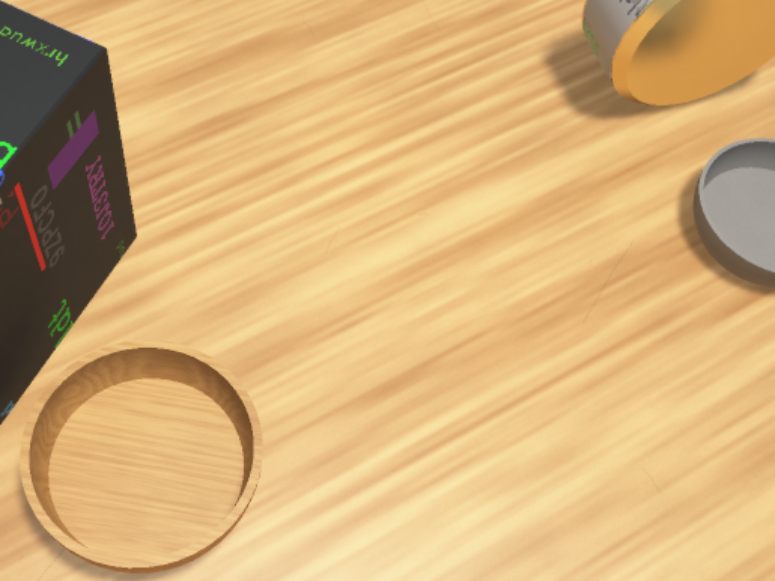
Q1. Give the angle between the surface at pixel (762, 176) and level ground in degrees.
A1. 1

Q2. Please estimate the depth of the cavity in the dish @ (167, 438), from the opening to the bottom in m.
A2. 0.017

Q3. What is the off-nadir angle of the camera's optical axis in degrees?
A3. 30

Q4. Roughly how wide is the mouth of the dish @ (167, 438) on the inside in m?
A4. 0.068

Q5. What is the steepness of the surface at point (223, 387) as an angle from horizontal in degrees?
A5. 81

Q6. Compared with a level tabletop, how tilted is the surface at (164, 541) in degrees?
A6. 0

